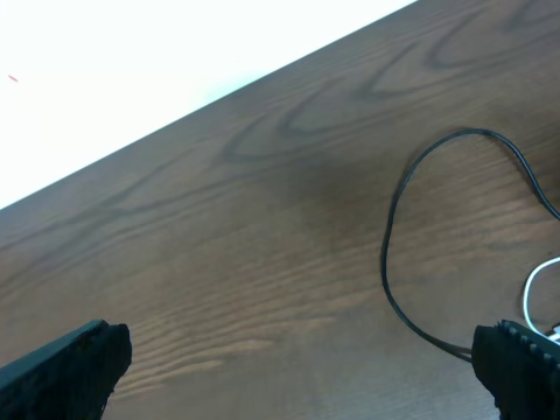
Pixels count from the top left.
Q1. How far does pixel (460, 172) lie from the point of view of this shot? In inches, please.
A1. 16 inches.

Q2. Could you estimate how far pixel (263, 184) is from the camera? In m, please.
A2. 0.48 metres.

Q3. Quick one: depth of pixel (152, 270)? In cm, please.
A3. 50 centimetres.

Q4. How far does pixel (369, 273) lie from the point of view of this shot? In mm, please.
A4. 399 millimetres.

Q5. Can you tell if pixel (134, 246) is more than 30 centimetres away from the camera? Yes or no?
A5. Yes.

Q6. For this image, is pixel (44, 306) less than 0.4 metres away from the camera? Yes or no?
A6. No.

